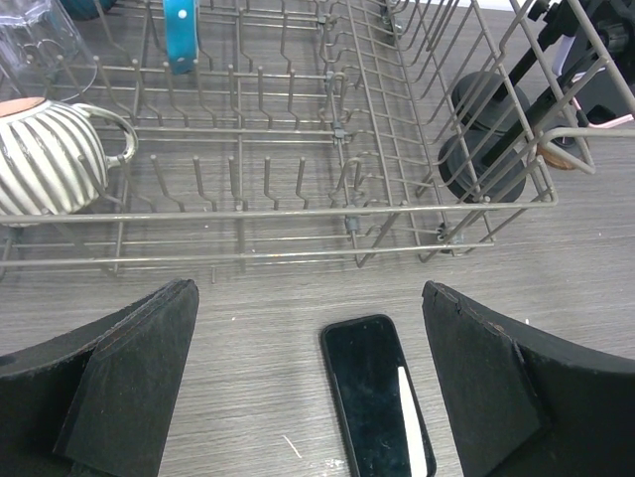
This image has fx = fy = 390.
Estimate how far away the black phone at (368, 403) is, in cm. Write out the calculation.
True size ≈ 7.6 cm
Endpoints: (336, 411), (414, 392)
Size in pixels = √((414 − 336)² + (411 − 392)²) = 80 px
Depth = focal length × true size ÷ size in pixels = 390 × 7.6 ÷ 80 = 37.0 cm
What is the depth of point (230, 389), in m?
0.35
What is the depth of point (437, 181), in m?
0.48
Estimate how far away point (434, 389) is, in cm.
37.7
